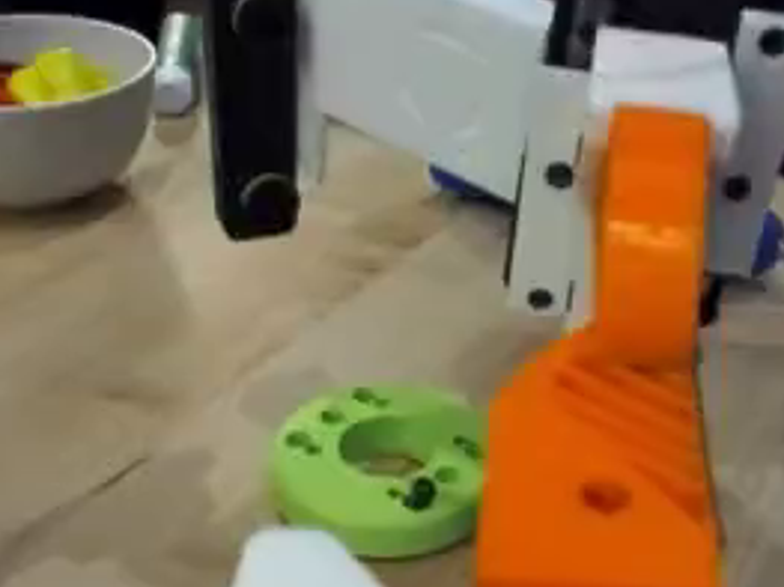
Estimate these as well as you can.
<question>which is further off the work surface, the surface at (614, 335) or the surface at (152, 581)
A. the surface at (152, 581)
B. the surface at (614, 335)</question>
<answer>B</answer>
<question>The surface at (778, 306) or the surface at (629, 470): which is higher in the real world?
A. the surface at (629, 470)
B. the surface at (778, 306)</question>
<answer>A</answer>
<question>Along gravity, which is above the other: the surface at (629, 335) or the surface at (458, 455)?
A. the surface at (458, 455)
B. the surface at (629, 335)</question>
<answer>B</answer>
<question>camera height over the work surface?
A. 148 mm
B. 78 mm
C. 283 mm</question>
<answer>C</answer>
